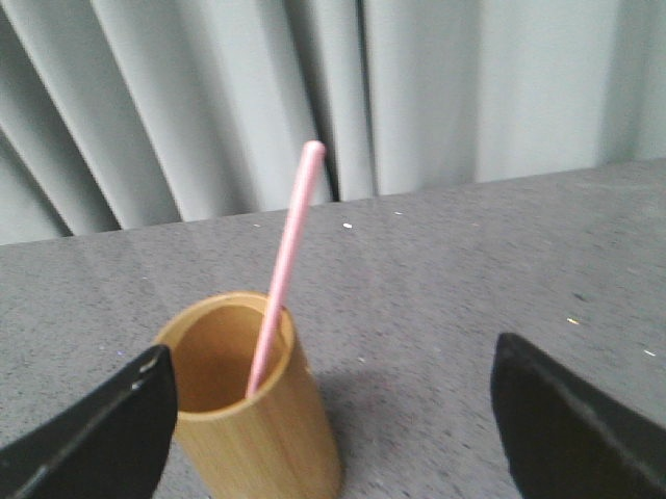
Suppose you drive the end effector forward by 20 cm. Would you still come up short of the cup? no
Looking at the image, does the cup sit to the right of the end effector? no
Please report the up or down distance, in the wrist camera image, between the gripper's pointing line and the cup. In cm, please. 10.8 cm down
